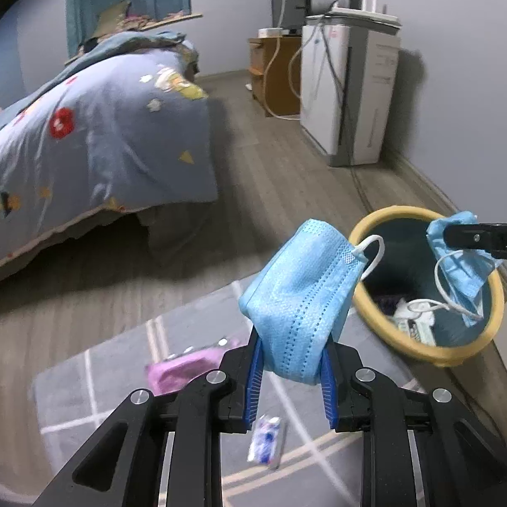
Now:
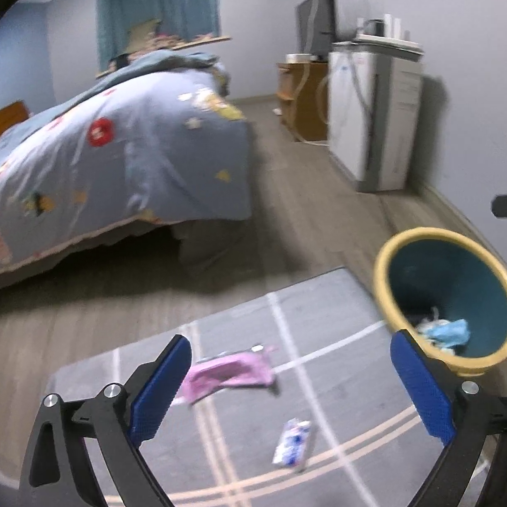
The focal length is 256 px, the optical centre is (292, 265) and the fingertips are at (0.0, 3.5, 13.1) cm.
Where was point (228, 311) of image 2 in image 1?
[194, 303]
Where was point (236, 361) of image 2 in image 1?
[202, 358]
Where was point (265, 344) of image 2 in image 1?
[230, 338]
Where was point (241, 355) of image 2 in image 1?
[207, 351]
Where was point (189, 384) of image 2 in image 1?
[157, 384]
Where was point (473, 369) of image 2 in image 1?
[451, 359]
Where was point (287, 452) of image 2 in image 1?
[260, 449]
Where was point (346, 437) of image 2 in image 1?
[319, 432]
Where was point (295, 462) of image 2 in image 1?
[269, 459]
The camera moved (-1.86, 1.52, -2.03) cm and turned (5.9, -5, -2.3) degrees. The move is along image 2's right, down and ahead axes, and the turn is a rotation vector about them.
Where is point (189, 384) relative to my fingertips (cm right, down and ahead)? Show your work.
In image 1: (157, 384)
Lens distortion: too large to triangulate
Estimated depth ≈ 25.8 cm
Right of the camera ≈ -12.0 cm
Down from the camera ≈ 14.0 cm
From the fingertips = (right, down, depth) − fingertips = (-12.0, 14.0, 25.8) − (0.0, 3.5, 13.1) = (-12.0, 10.5, 12.7) cm
Between the fingers? no
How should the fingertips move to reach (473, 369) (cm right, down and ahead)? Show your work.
In image 1: (451, 359)
Lens distortion: too large to triangulate
Estimated depth ≈ 23.2 cm
Right of the camera ≈ 21.9 cm
Down from the camera ≈ 12.6 cm
From the fingertips = (right, down, depth) − fingertips = (21.9, 12.6, 23.2) − (0.0, 3.5, 13.1) = (21.9, 9.1, 10.1) cm
Between the fingers? no
